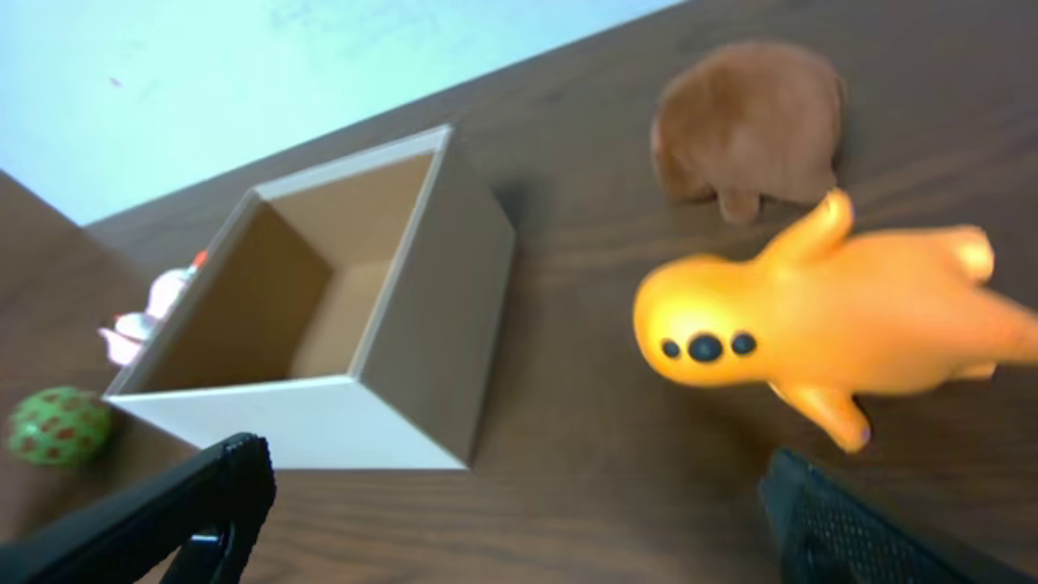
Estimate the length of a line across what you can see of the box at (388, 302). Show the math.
Actual size ≈ 20.2 cm
Endpoints: (206, 264), (497, 326)
Apparent size = √((497 - 206)² + (326 - 264)²) = 298 px
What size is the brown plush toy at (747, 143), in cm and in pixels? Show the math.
Actual size ≈ 9.9 cm
Endpoints: (747, 42), (747, 221)
Apparent size = 221 - 42 = 179 px
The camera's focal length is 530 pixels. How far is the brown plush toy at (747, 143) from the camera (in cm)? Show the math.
Depth = focal length × actual size / apparent size = 530 × 9.9 / 179 = 29.3 cm
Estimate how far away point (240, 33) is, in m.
0.61
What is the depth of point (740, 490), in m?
0.23
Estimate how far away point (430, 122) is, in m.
0.58
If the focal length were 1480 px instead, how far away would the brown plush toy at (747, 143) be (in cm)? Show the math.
Depth = focal length × actual size / apparent size = 1480 × 9.9 / 179 = 81.9 cm
